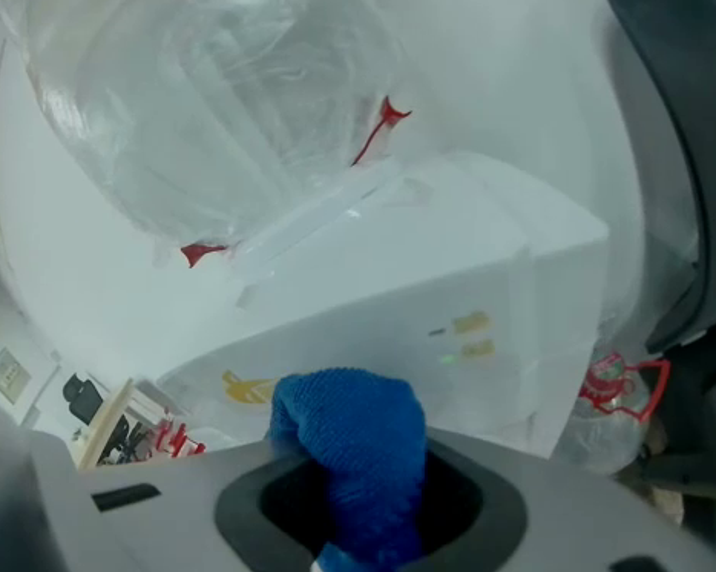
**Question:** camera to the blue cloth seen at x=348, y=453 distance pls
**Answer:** Around 6.3 centimetres

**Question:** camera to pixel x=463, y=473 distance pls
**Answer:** Around 5.4 centimetres

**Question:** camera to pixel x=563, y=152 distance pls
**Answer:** Around 21.5 centimetres

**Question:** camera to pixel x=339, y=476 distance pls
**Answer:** Around 6.1 centimetres

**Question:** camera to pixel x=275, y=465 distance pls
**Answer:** Around 5.9 centimetres

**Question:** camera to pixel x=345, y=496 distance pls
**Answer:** Around 5.7 centimetres

